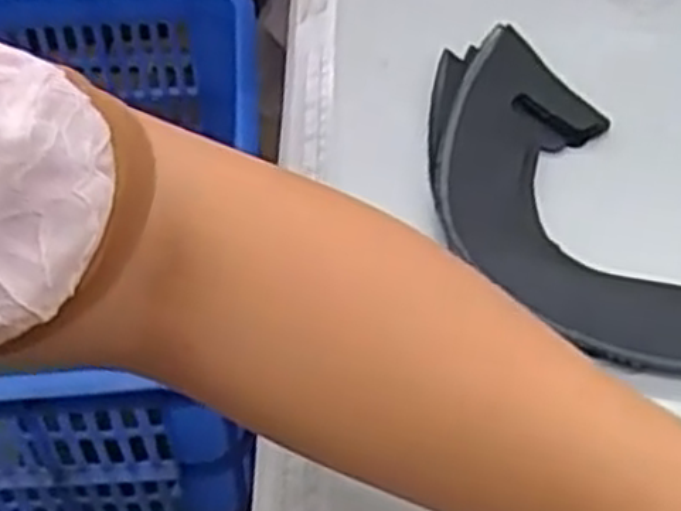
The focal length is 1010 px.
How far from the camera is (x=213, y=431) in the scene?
0.649 meters

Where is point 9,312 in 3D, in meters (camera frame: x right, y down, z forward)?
(-0.085, 0.014, 0.265)

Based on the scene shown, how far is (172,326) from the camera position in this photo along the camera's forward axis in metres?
0.303

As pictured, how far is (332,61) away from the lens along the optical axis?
0.571 meters

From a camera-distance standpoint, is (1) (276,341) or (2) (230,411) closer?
(1) (276,341)

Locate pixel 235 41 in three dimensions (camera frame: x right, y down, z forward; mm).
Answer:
(-88, -181, 851)

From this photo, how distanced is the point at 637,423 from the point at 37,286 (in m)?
0.169

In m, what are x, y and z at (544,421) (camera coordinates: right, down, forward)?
(0.058, 0.047, 0.289)

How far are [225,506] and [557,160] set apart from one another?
0.378 m

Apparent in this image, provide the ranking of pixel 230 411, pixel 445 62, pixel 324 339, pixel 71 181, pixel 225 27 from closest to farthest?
pixel 71 181 < pixel 324 339 < pixel 230 411 < pixel 445 62 < pixel 225 27

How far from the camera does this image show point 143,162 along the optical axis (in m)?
0.297

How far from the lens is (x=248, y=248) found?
0.298 m

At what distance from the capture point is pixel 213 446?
661mm

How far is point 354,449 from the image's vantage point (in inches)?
12.30

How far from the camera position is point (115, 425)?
645 mm

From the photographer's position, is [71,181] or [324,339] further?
[324,339]

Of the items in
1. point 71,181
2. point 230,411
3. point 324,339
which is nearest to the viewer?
point 71,181

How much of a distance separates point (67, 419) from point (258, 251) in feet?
1.245

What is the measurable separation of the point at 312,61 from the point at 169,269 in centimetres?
30.4

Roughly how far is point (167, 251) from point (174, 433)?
0.370 meters

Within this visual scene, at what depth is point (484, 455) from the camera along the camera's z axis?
294mm

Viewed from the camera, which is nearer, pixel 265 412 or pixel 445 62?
pixel 265 412
